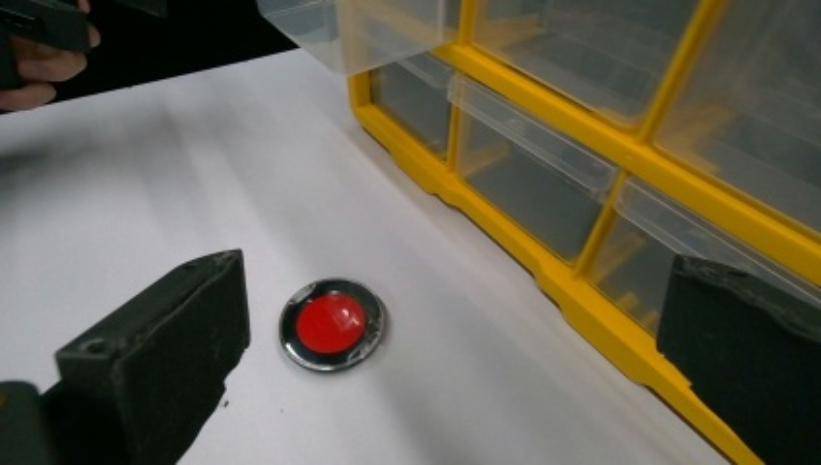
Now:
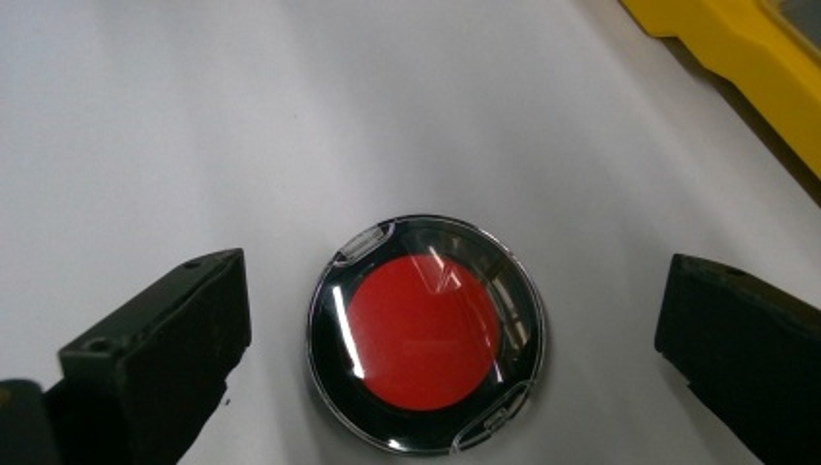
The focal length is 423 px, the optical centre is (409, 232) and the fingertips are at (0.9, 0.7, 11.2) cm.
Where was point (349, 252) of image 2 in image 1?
[295, 298]
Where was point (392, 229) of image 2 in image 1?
[314, 287]
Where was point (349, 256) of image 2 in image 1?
[296, 300]
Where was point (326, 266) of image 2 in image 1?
[285, 305]
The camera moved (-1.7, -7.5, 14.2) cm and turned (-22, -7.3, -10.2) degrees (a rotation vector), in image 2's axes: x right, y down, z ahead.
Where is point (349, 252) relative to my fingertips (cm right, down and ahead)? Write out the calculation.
Match in image 1: (295, 298)
Lens distortion: small
Without the rotation = (295, 298) rotated by (22, 7.3, 10.2) degrees = (354, 118)
Shift in y = 118 - 252 = -134 px
Pixels from centre = 118 - 232 = -114 px
Depth = (focal length * move down - pixels from centre * move ahead) / shift = (423 * (-7.5) - (-114) * 14.2) / (-134) = (-3172.5 - (-1618.8)) / (-134) = -1553.7 / (-134) = 11.6 cm
Right of the camera = (x - centre x) * depth / focal length = (349 - 409) * 11.6 / 423 = -1.6 cm
Down from the camera = (y - centre y) * depth / focal length = (252 - 232) * 11.6 / 423 = 0.5 cm
From the fingertips = (right, down, depth) - fingertips = (-1.6, 0.5, 11.6) - (0.9, 0.7, 11.2) = (-2.5, -0.2, 0.4) cm
Between the fingers? maybe
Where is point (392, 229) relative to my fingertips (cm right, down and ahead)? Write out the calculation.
Match in image 1: (314, 287)
Lens distortion: small
Without the rotation = (314, 287) rotated by (22, 7.3, 10.2) degrees = (374, 110)
Shift in y = 110 - 229 = -119 px
Pixels from centre = 110 - 232 = -122 px
Depth = (focal length * move down - pixels from centre * move ahead) / shift = (423 * (-7.5) - (-122) * 14.2) / (-119) = (-3172.5 - (-1732.4)) / (-119) = -1440.1 / (-119) = 12.1 cm
Right of the camera = (x - centre x) * depth / focal length = (392 - 409) * 12.1 / 423 = -0.5 cm
Down from the camera = (y - centre y) * depth / focal length = (229 - 232) * 12.1 / 423 = -0.1 cm
From the fingertips = (right, down, depth) - fingertips = (-0.5, -0.1, 12.1) - (0.9, 0.7, 11.2) = (-1.4, -0.8, 0.9) cm
Between the fingers? maybe
